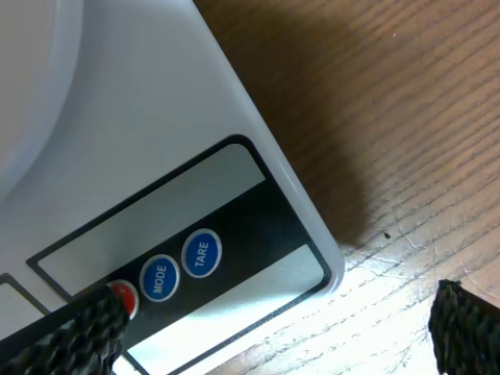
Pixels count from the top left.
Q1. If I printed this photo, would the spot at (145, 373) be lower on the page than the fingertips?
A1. Yes.

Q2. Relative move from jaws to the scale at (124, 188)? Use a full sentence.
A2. Using the gripper's own axes, the move from the fingertips to the scale is 40 millimeters left, 34 millimeters up and 8 millimeters forward.

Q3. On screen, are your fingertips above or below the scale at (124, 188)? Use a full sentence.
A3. The fingertips appear below the scale at (124, 188) in the image.

